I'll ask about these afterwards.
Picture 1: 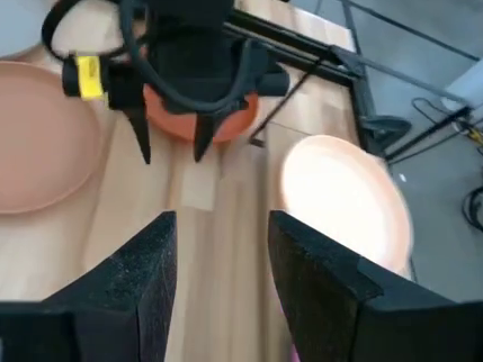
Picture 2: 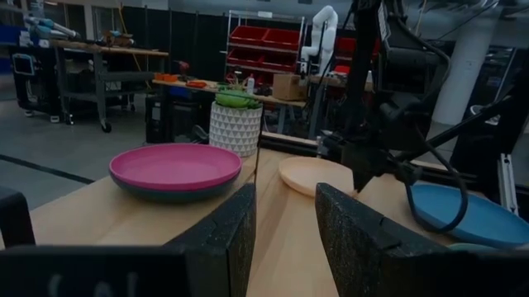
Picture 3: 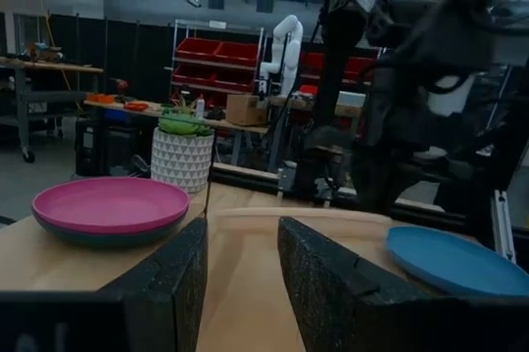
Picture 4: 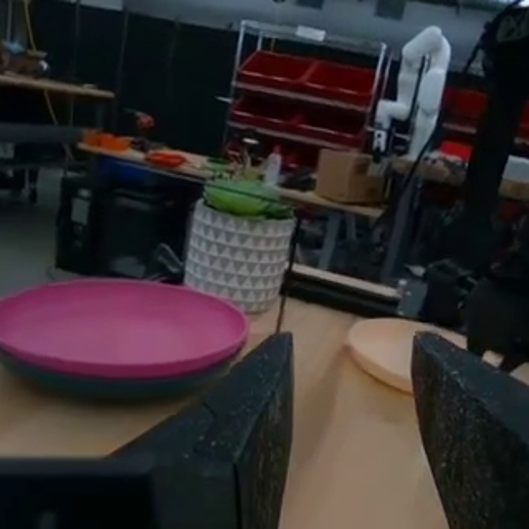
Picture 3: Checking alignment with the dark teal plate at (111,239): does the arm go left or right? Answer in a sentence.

In the photo, the dark teal plate at (111,239) is found to the left of the gripper.

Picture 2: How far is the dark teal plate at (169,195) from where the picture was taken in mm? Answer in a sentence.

Seen from the camera, the dark teal plate at (169,195) lies at a depth of 357 millimetres.

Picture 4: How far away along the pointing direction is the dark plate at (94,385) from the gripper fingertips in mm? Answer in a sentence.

Along where the gripper points, the separation between its tips and the dark plate at (94,385) is 211 millimetres.

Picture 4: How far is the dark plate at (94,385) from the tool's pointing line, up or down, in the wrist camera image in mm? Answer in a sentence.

Viewed through the wrist-mounted camera, the dark plate at (94,385) is displaced vertically from the gripper's boresight by 140 millimetres down.

